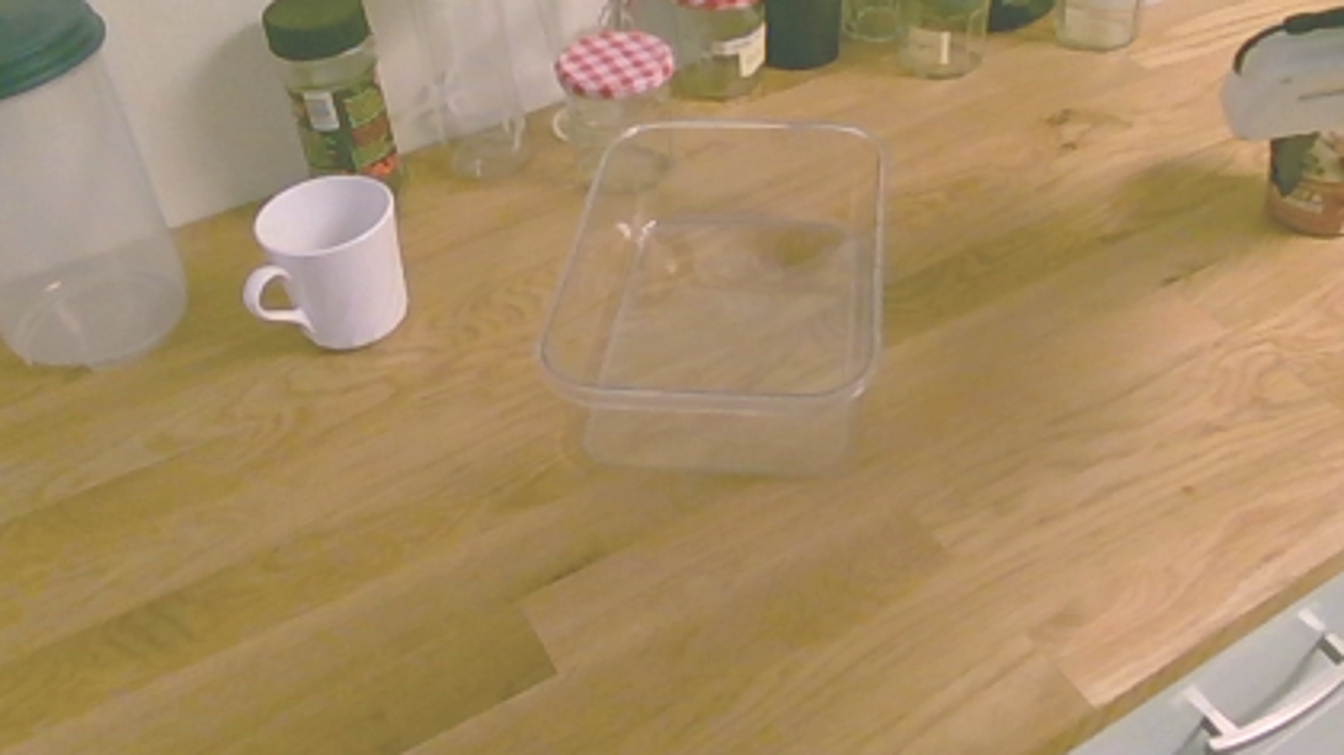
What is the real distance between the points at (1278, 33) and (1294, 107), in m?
0.060
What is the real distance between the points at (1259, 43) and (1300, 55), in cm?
2.3
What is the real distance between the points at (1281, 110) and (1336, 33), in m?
0.054
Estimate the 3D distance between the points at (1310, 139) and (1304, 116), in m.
0.044
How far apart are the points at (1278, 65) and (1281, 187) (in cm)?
15.5
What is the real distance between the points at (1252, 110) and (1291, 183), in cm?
12.3
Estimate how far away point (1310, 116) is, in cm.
71.7
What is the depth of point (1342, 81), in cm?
69.2
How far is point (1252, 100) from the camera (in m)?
0.698
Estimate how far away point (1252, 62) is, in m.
0.688
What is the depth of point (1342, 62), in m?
0.671
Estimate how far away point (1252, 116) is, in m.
0.711
